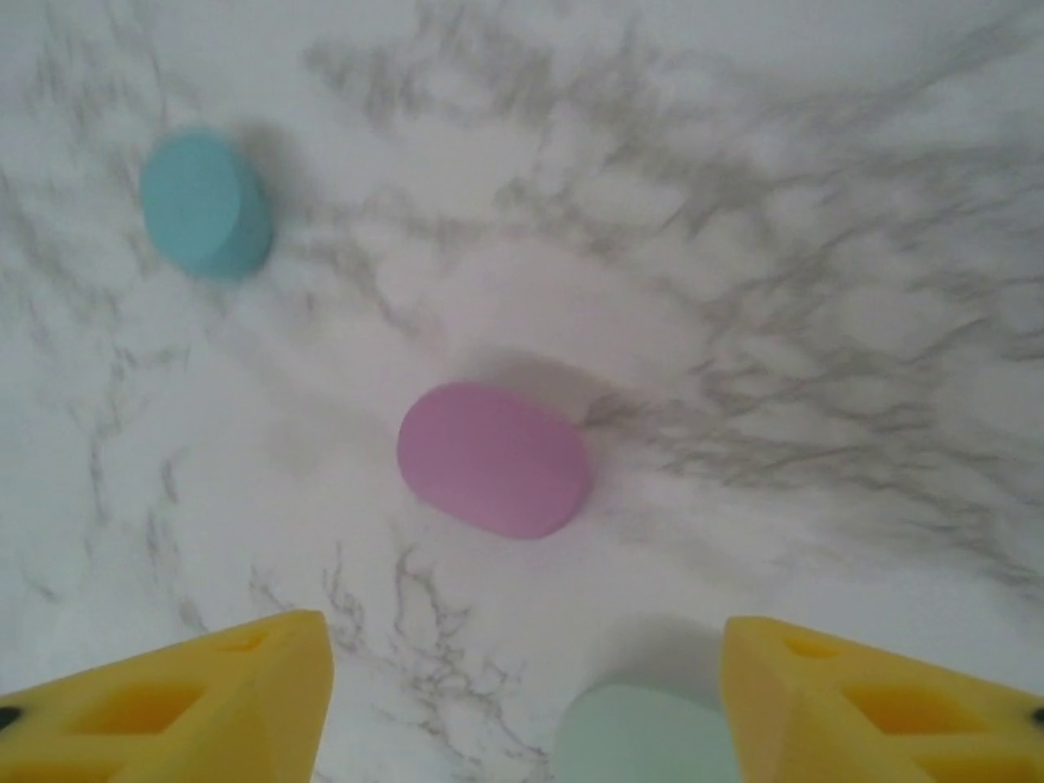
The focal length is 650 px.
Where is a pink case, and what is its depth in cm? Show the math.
Location: (495, 460)
Opposite edges: (405, 418), (585, 500)
Size in the image = sqrt((585 - 405)**2 + (500 - 418)**2) = 198 px
Real size ~ 6.0 cm
Distance from the camera = focal length * real size / size in the image = 650 * 6.0 / 198 = 19.7 cm
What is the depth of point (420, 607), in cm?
20.8
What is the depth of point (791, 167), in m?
0.215
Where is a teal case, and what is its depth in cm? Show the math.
Location: (204, 201)
Opposite edges: (153, 150), (257, 267)
Size in the image = sqrt((257 - 153)**2 + (267 - 150)**2) = 157 px
Real size ~ 6.0 cm
Distance from the camera = focal length * real size / size in the image = 650 * 6.0 / 157 = 24.8 cm
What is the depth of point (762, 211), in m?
0.214
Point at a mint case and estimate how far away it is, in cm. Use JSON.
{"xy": [653, 736], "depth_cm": 16.4}
